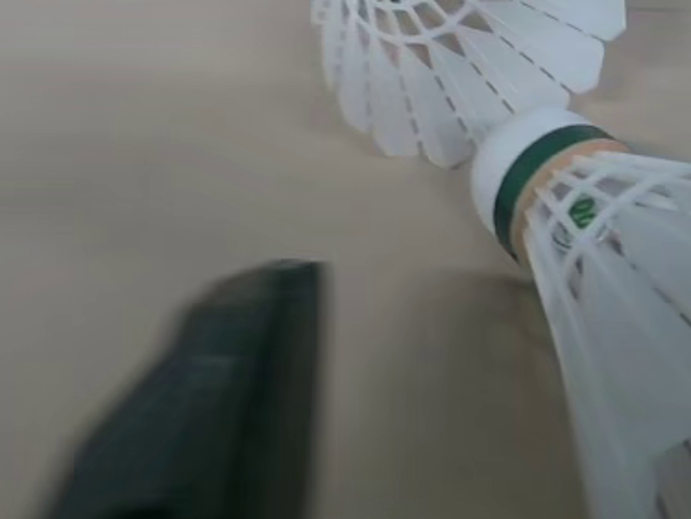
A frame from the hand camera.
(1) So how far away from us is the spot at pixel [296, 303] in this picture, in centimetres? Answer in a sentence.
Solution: Measured from the camera, the spot at pixel [296, 303] is 7.9 cm away.
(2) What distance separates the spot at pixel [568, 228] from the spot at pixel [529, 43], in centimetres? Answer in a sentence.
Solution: distance from the spot at pixel [568, 228] to the spot at pixel [529, 43] is roughly 5.8 cm
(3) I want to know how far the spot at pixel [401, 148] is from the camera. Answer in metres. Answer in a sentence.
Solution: The spot at pixel [401, 148] has a depth from the camera of 0.138 m.
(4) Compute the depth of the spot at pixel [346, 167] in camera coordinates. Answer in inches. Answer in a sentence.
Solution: The spot at pixel [346, 167] appears at a camera distance of 5.4 in.
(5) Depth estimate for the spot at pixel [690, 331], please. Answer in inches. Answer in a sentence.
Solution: From where the picture was taken, the spot at pixel [690, 331] is about 2.8 in away.
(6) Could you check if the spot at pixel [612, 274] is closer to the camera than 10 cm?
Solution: Yes.
